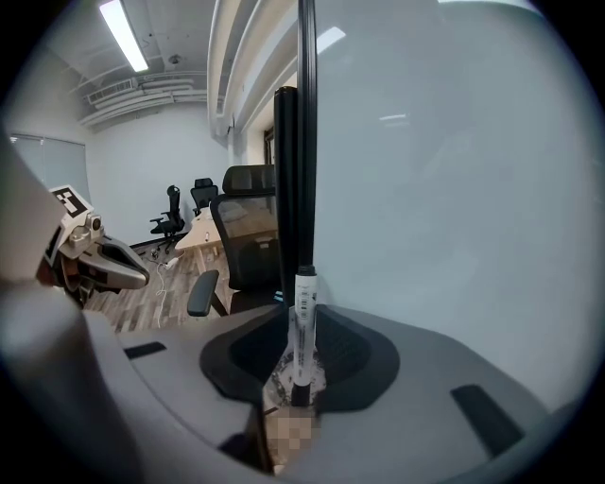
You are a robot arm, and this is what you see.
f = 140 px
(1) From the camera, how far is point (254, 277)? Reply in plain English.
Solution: Roughly 0.866 m from the viewpoint.
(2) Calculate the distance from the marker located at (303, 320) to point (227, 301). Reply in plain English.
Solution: They're about 1.437 m apart.
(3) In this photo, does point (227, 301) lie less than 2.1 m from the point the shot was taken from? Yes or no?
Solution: yes
